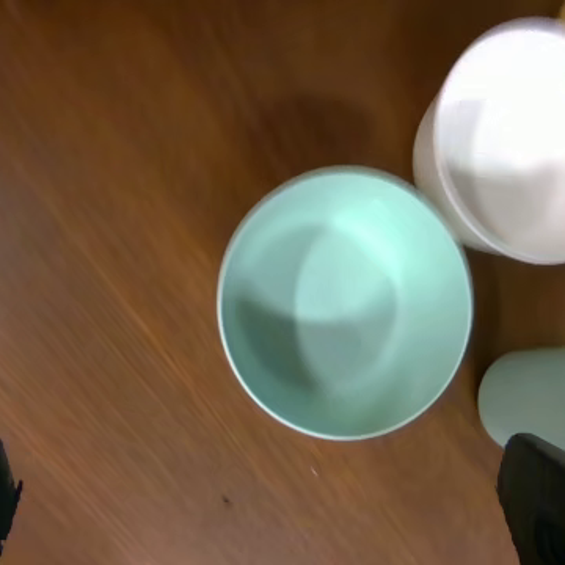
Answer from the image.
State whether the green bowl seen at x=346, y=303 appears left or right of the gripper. Looks like right.
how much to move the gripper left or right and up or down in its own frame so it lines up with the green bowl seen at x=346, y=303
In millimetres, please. It's 44 millimetres right and 56 millimetres down.
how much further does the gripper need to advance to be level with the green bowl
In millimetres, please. Estimated 166 millimetres.
